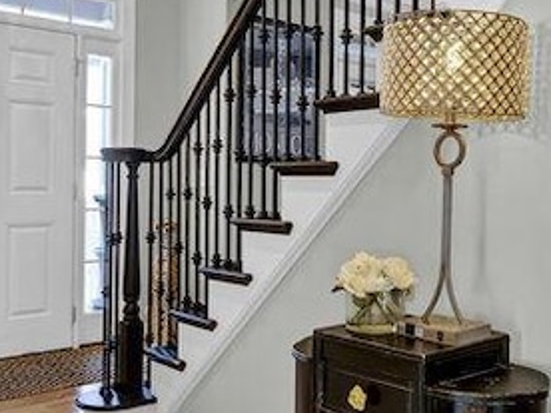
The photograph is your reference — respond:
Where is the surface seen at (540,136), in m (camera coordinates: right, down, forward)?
(0.68, -0.18, 1.72)

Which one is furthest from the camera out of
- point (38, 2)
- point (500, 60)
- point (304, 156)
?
point (38, 2)

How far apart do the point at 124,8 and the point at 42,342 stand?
2231 millimetres

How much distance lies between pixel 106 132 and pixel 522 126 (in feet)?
12.0

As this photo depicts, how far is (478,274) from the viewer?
6.26 ft

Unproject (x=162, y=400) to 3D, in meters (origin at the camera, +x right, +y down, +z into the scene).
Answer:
(-0.48, 0.87, 3.35)

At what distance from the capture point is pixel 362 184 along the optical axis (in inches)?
90.5

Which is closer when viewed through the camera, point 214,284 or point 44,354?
point 214,284

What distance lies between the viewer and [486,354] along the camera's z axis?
5.53 feet

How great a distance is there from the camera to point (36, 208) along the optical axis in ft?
15.7

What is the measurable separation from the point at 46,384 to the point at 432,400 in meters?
3.15

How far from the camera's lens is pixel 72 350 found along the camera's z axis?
493cm

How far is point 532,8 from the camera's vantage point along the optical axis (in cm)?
175

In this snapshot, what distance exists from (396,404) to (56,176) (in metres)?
3.66

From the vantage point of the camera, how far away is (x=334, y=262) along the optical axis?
244cm

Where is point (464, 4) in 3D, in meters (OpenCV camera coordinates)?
(0.53, -0.57, 1.92)

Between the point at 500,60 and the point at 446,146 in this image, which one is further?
the point at 446,146

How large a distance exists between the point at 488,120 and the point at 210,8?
137 inches

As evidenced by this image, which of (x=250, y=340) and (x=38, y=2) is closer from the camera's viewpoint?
(x=250, y=340)

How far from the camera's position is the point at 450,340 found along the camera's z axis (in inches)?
65.0

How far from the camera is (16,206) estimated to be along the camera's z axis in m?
4.72

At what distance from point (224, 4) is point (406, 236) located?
9.91 ft

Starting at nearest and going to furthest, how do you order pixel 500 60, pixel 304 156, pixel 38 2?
pixel 500 60 → pixel 304 156 → pixel 38 2
